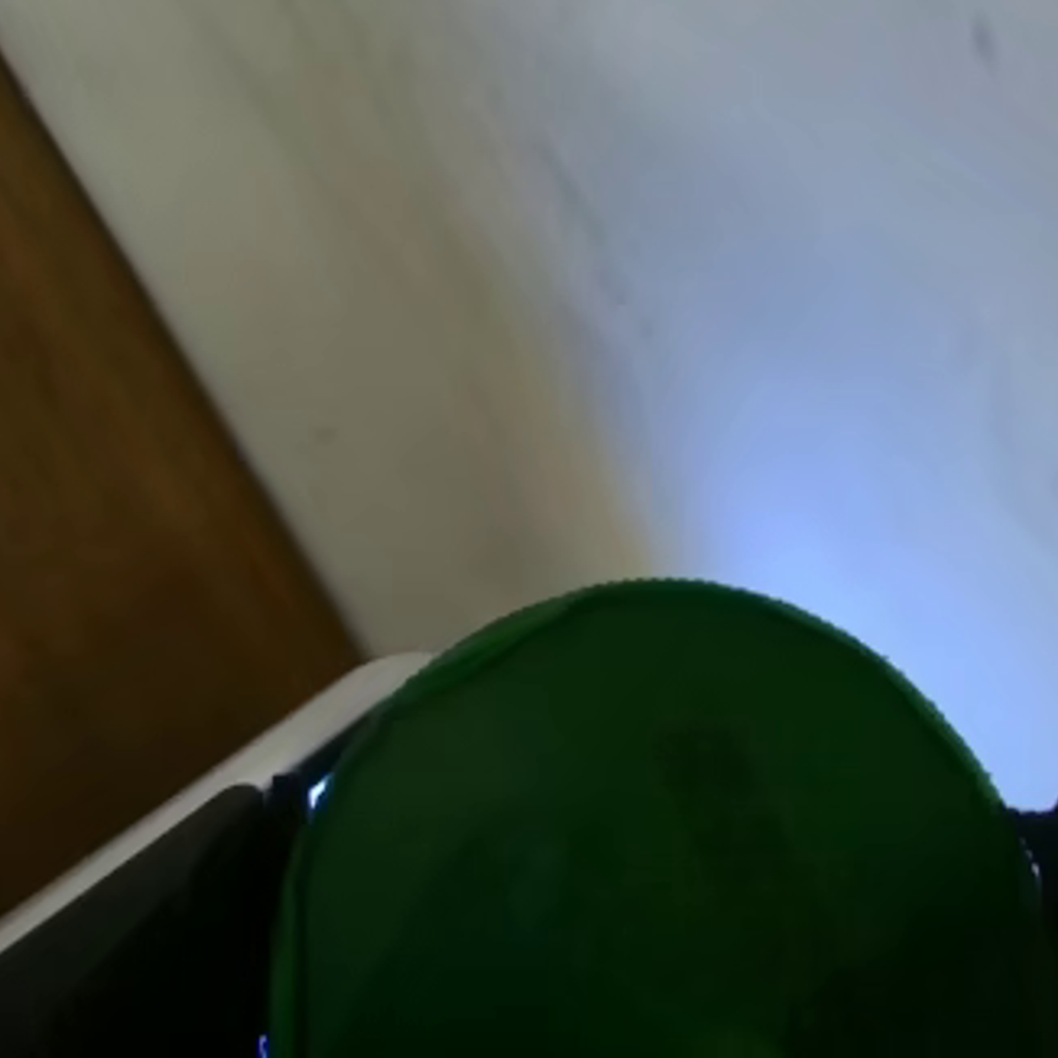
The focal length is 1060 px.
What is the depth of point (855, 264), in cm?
17.9
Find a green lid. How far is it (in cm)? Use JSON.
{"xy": [663, 848], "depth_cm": 7.9}
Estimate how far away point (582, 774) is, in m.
0.080
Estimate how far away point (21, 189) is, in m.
0.287
